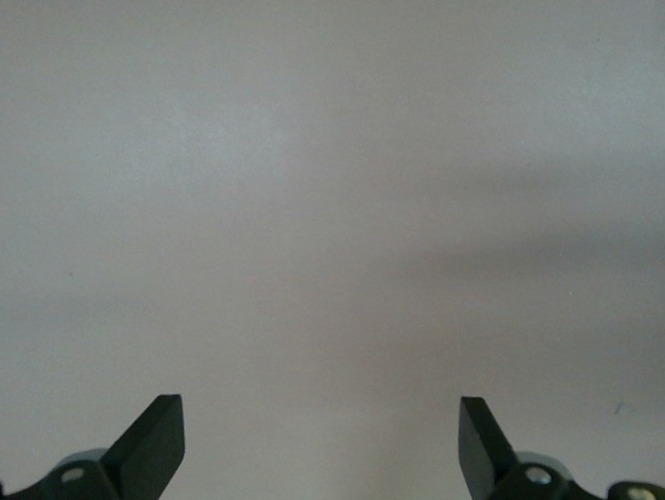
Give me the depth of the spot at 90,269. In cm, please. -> Approx. 62.6cm.
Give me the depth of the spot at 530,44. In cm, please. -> Approx. 53.6cm.
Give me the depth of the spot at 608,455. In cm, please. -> Approx. 63.1cm.
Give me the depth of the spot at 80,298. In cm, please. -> Approx. 63.5cm.
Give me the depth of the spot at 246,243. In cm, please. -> Approx. 60.5cm.
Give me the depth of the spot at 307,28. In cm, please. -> Approx. 55.0cm.
